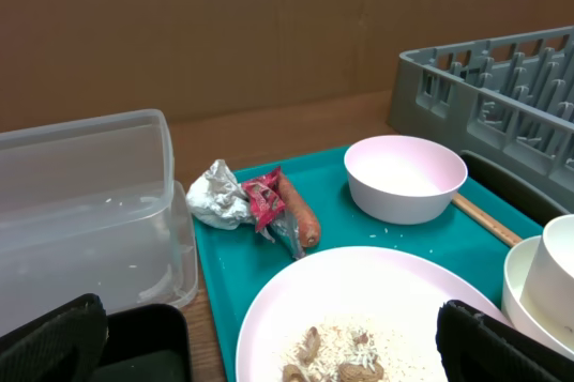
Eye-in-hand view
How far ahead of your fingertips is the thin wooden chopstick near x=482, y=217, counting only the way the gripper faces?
226 mm more.
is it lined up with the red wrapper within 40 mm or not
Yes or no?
No.
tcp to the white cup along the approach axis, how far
Something like 88 mm.
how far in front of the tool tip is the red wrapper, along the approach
199 mm or so.
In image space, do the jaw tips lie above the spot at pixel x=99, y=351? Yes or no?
Yes.
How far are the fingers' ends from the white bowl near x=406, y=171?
337 mm, roughly.
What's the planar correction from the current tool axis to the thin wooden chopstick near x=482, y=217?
Go 208 mm right and 103 mm down.
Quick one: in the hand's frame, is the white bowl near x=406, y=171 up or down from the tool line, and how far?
The gripper should go 81 mm down.
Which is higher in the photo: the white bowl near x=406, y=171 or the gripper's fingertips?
The white bowl near x=406, y=171 is higher in the photo.
